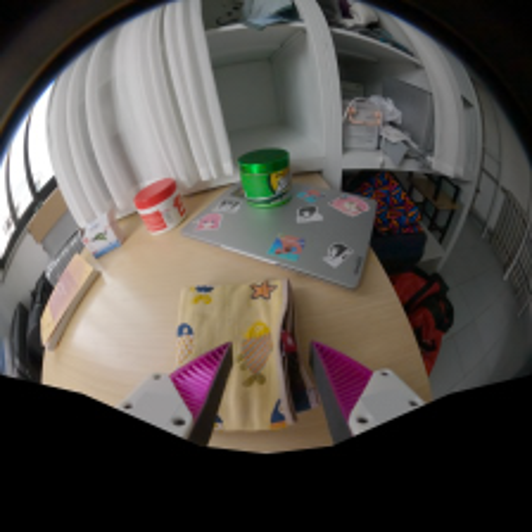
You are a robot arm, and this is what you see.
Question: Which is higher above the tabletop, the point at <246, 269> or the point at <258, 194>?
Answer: the point at <258, 194>

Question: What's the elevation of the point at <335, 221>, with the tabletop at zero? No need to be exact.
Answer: 18 millimetres

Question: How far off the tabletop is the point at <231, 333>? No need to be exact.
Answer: 15 millimetres

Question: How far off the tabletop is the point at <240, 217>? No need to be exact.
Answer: 18 millimetres

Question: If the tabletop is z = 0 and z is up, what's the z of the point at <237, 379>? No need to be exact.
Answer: 15 millimetres

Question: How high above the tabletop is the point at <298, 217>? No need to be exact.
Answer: 18 millimetres

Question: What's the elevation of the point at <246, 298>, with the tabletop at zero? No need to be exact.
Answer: 19 millimetres

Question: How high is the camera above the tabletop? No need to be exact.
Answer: 217 millimetres

